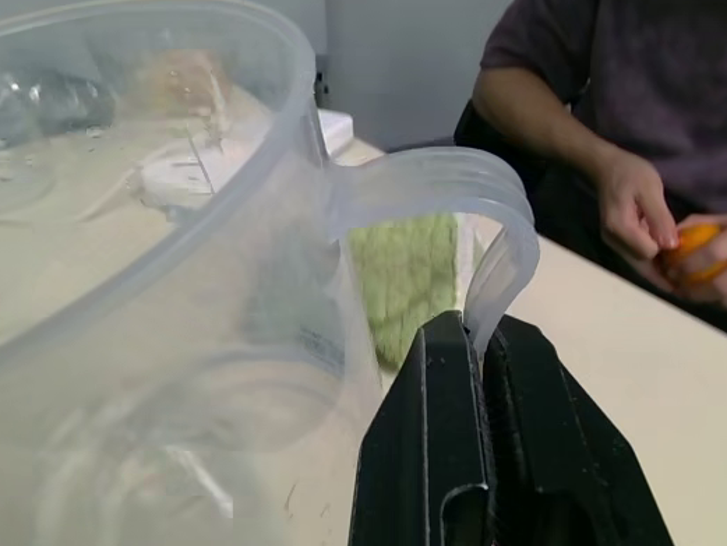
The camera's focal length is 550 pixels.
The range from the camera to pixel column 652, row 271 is 56.3 cm.
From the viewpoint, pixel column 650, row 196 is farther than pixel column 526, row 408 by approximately 48.2 cm.
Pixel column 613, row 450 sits 6.2 cm from the camera.
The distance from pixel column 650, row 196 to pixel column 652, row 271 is 7.9 cm.
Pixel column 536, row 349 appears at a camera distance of 7.4 cm.
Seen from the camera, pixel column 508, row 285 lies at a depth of 7.9 cm.
